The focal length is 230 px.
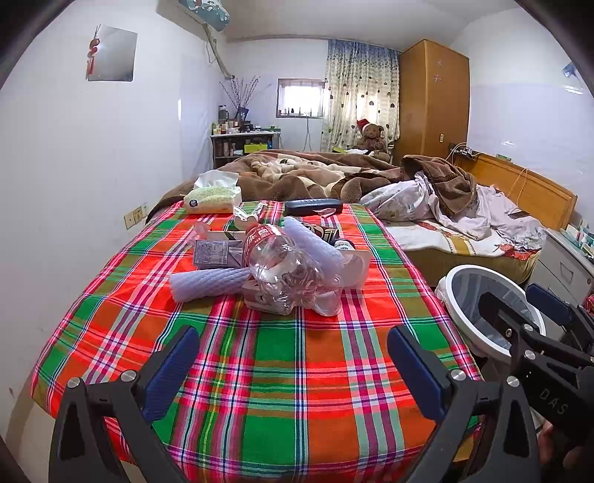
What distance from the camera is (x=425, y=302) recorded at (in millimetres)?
289

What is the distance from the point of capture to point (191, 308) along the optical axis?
0.268 m

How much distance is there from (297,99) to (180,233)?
2.665 meters

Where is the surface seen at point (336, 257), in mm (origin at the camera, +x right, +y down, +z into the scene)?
(46, -4, 250)

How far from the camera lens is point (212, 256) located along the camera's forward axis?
0.293m

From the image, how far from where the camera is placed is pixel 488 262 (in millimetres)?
686

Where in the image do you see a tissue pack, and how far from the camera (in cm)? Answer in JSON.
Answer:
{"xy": [215, 199], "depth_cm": 52.2}

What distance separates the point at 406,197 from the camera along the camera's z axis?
786 mm

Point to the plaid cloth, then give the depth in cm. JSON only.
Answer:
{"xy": [282, 357], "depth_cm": 21.8}

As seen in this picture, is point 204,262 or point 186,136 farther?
point 186,136

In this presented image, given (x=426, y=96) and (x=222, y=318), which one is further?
(x=426, y=96)

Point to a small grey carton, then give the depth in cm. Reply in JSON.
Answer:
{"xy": [212, 253], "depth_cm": 29.4}

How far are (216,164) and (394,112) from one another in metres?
2.195

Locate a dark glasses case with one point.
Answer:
[314,206]

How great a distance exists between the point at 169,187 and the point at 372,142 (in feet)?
7.266

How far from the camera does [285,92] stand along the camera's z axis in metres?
2.235

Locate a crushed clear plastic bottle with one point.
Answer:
[286,271]

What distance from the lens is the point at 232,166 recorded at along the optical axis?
104.8cm

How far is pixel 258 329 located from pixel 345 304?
4.55 inches

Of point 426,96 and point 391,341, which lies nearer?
point 391,341

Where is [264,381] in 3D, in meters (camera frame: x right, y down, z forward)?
(-0.028, 0.113, 0.192)

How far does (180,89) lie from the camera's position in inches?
52.29
